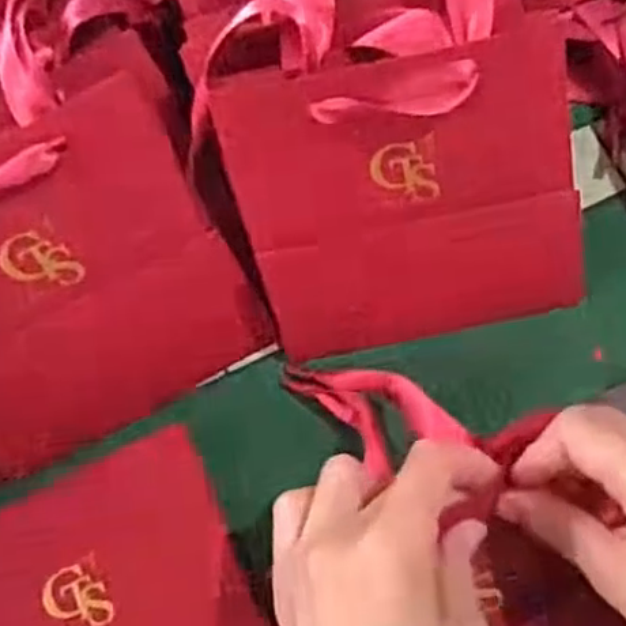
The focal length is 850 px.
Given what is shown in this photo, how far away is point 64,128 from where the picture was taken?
0.35 m

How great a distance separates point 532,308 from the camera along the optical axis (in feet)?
1.26

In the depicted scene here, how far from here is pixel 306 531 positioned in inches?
12.56

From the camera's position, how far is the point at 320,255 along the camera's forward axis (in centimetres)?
37.9

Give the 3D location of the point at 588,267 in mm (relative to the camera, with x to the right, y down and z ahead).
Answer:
(138, -23, 415)

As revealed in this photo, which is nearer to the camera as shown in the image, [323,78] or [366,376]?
[323,78]

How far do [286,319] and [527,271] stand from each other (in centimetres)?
11.1

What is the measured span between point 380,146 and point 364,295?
7.4 cm

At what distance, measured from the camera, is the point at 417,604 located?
0.28 metres

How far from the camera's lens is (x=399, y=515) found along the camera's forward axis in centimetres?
29.1

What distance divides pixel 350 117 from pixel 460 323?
0.370 ft

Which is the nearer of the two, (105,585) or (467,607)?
(467,607)

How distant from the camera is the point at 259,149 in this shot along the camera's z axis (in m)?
0.35

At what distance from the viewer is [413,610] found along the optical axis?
28.2 centimetres

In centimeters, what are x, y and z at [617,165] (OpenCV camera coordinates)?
(15.1, -7.4, 41.1)

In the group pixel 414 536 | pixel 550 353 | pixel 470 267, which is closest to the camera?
pixel 414 536

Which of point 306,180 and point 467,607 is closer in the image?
point 467,607

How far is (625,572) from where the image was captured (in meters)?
0.31

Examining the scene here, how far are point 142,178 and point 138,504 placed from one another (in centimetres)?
14.4

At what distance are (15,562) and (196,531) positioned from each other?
0.08 metres

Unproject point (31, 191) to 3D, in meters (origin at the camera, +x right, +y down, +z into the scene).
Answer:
(-0.110, -0.049, 0.353)

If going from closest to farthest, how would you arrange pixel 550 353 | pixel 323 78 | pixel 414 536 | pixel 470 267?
pixel 414 536
pixel 323 78
pixel 470 267
pixel 550 353

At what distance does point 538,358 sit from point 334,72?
18.2 cm
